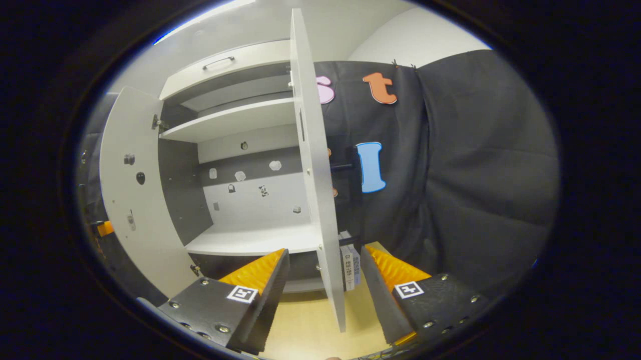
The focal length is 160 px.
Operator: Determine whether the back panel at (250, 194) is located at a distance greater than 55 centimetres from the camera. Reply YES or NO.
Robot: YES.
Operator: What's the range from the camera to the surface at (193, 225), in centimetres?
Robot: About 48.8 centimetres.
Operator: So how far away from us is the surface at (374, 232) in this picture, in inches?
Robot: About 41.7 inches.
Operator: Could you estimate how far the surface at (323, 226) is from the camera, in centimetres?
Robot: About 14.2 centimetres.
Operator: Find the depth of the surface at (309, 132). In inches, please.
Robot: About 5.1 inches.
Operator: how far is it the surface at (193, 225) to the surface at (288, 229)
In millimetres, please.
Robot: About 415 millimetres.
